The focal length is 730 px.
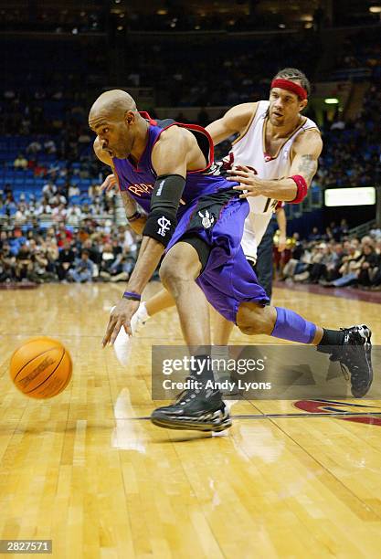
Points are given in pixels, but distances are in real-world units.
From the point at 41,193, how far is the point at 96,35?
943cm

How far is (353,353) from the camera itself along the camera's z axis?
3926 mm

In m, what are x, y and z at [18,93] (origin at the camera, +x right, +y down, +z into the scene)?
(-6.70, -7.26, 28.44)

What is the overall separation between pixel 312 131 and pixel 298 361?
1762 mm

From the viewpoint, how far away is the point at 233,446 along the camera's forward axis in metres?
2.89

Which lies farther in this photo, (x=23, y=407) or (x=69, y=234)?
(x=69, y=234)

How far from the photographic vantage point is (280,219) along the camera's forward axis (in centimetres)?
621

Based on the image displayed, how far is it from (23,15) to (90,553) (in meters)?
30.9

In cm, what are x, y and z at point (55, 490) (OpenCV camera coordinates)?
(-43, 67, 232)

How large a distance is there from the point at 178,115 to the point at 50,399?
2494 cm

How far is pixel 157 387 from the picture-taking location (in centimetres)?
423

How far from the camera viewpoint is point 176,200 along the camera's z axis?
3.09 m

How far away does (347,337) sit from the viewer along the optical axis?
3.95 m

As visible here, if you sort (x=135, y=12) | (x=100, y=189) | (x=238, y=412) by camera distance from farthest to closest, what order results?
1. (x=135, y=12)
2. (x=100, y=189)
3. (x=238, y=412)

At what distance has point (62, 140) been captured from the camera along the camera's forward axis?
87.3 ft

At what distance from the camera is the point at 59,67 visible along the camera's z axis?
98.4 ft

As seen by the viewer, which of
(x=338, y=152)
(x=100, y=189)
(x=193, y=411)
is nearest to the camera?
(x=193, y=411)

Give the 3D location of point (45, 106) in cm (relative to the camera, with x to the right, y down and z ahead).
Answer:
(-566, -675, 2839)

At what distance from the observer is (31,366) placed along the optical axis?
3.24 metres

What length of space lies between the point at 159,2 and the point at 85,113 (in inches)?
232

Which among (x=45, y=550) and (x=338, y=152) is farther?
(x=338, y=152)

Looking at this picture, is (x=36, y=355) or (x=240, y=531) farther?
(x=36, y=355)

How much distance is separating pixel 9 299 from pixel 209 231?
31.7 feet
